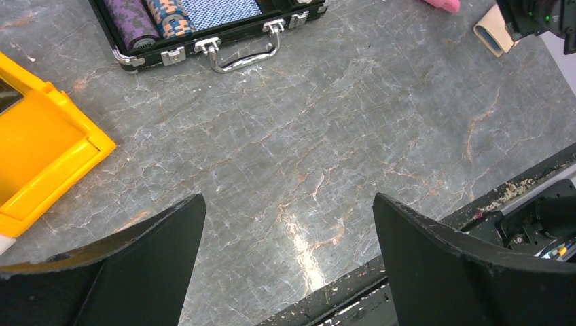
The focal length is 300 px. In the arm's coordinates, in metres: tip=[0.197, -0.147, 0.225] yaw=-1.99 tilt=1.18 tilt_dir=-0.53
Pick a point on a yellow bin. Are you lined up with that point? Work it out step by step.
Yellow bin: pixel (54, 145)
Going straight down, the gripper lands at: (243, 229)
Offset right in the image: about -0.209 m
Offset up in the image: about 0.085 m
Image right, in the arm's axes = (cos(yaw), sin(yaw)) = (cos(-1.99), sin(-1.99)) = (-0.407, -0.913)
Image up, in the arm's axes = (-sin(yaw), cos(yaw)) = (0.913, -0.407)
Move = offset right * image right + offset up * image up = -0.209 * (-0.407, -0.913) + 0.085 * (0.913, -0.407) = (0.163, 0.156) m
Target = tip + move = (0.197, -0.147) + (0.163, 0.156) = (0.360, 0.009) m
Length of the move = sqrt(0.163^2 + 0.156^2) = 0.226 m
Lined up (within 0.02 m)? 0.226 >= 0.02, so no
